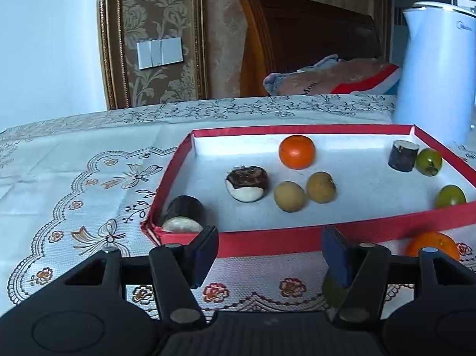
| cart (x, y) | Not in frame |
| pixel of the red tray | (x=273, y=241) |
